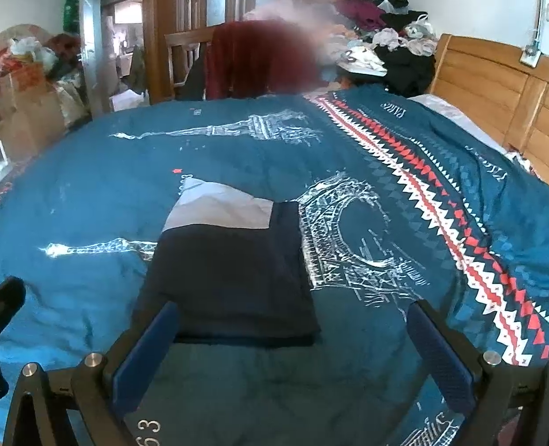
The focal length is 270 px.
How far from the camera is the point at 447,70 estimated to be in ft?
3.507

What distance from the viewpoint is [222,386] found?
29.4 cm

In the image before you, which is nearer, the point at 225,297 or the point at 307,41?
the point at 225,297

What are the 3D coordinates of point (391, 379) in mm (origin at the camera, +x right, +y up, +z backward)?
(149, -206, -291)

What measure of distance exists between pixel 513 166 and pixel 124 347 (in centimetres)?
79.7

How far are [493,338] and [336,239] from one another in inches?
13.07

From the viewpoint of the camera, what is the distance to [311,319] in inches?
13.95

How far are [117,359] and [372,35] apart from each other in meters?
1.854

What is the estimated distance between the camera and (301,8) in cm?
143.9

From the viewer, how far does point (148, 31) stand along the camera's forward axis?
1.532 metres

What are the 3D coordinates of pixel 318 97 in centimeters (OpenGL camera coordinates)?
(21.2, 63.4, -126.5)

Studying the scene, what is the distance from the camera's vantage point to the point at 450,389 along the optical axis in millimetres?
63

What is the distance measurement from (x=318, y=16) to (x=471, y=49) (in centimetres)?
96.5

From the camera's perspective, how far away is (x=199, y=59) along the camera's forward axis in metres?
1.481

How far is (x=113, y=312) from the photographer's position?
368 millimetres

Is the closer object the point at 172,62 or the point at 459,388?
the point at 459,388

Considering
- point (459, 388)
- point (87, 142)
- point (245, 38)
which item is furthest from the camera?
point (245, 38)

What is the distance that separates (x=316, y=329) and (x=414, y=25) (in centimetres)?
172.4

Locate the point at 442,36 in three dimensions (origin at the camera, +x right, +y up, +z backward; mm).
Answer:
(934, 1077, -1067)

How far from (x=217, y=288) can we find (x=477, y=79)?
1.357 metres

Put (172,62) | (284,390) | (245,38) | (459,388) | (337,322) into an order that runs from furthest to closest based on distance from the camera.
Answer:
(172,62), (245,38), (337,322), (284,390), (459,388)

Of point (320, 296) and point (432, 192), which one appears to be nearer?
point (320, 296)

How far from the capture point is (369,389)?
28.5 centimetres
